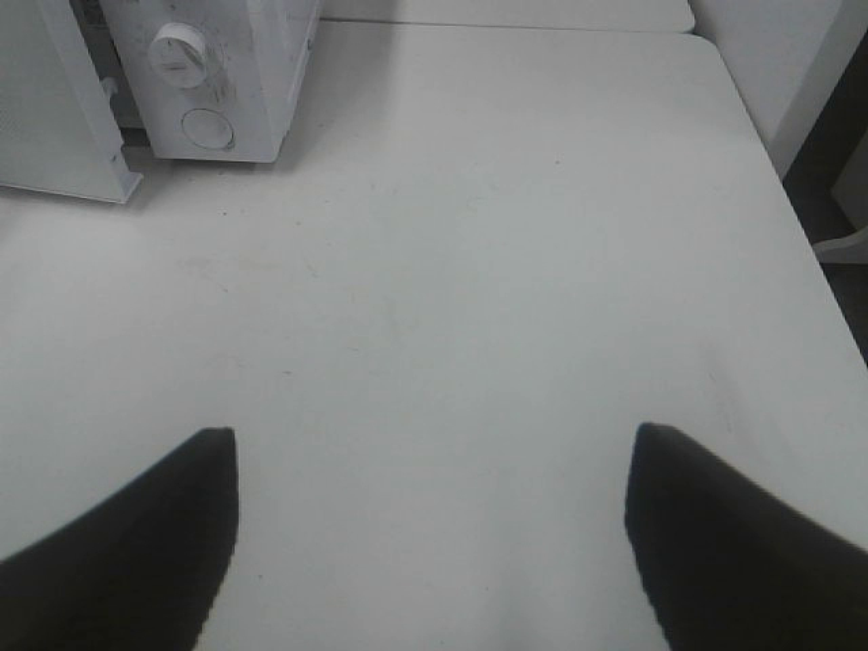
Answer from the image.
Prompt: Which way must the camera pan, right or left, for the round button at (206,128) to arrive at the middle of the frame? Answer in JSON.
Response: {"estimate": "left"}

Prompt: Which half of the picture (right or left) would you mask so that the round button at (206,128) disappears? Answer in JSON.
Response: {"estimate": "left"}

